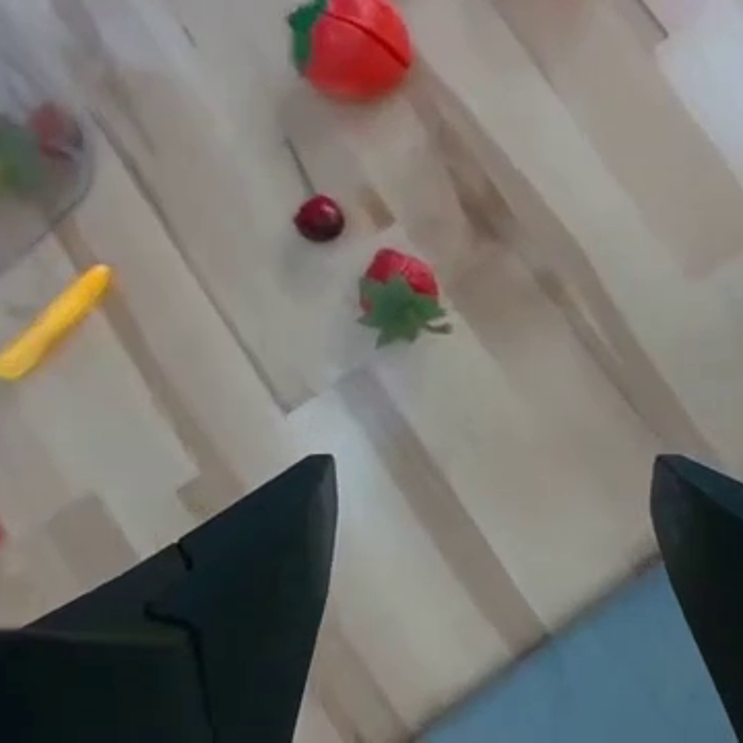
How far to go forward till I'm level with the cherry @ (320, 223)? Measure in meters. 0.188
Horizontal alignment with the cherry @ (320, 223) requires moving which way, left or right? left
